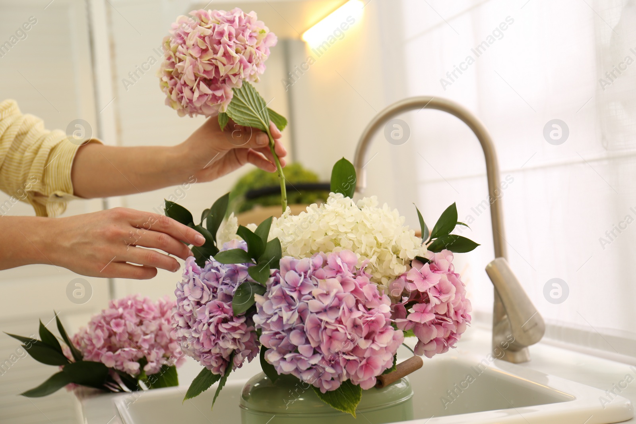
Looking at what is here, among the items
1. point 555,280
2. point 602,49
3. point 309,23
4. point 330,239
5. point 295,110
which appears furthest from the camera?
point 295,110

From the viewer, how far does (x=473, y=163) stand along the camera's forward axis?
139 centimetres

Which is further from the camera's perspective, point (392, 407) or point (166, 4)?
point (166, 4)

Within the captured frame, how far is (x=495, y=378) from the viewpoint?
70 cm

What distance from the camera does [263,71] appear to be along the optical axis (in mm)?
691

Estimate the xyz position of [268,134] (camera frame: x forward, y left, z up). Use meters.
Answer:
(0.69, 0.06, 0.10)

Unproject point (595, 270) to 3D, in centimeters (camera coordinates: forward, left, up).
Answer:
(93, -48, -10)

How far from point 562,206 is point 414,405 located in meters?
0.50

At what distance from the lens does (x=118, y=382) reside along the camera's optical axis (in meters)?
0.78

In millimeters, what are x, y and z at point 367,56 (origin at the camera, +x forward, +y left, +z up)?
(2051, -191, 600)

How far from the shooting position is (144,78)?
8.56 ft

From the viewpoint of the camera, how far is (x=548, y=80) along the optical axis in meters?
1.02

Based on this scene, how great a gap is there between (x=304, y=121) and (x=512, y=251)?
75.5 inches

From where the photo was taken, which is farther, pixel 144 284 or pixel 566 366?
pixel 144 284

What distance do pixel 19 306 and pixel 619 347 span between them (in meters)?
2.33

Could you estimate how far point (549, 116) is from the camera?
1028mm

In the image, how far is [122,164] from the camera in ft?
3.25

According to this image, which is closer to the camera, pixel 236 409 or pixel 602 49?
pixel 236 409

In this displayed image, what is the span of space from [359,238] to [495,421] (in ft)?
0.69

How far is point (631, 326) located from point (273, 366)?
0.65 meters

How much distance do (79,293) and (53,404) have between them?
56 cm

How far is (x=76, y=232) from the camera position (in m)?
0.63

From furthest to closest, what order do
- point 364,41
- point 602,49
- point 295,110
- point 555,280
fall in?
point 295,110
point 364,41
point 555,280
point 602,49
